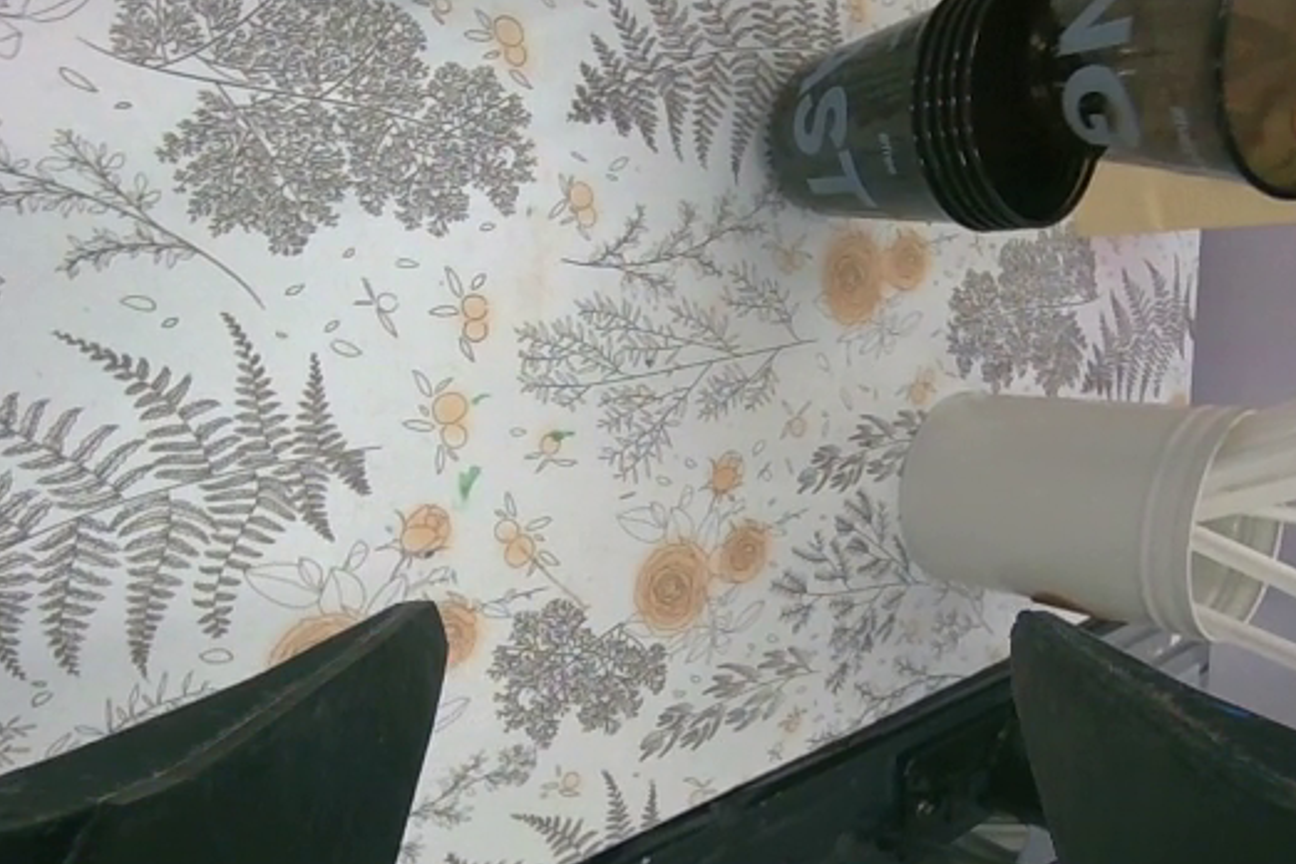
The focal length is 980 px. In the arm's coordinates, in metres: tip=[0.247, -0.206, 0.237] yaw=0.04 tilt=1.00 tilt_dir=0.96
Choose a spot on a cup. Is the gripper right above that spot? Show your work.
Cup: pixel (1235, 43)
Where the gripper would land: (259, 498)
Gap right in the picture ≈ 0.183 m
Gap up in the picture ≈ 0.127 m
Picture right, in the arm's axes = (cos(yaw), sin(yaw)) = (cos(0.04), sin(0.04)) = (0.999, 0.040)
Picture up, in the arm's axes = (-sin(yaw), cos(yaw)) = (-0.040, 0.999)
Move = gap right * picture right + gap up * picture up = 0.183 * (0.999, 0.040) + 0.127 * (-0.040, 0.999) = (0.178, 0.134) m
Target = tip + move = (0.247, -0.206) + (0.178, 0.134) = (0.425, -0.072) m
Distance to move = sqrt(0.178^2 + 0.134^2) = 0.223 m
Lined up (within 0.02 m)? 0.223 >= 0.02, so no
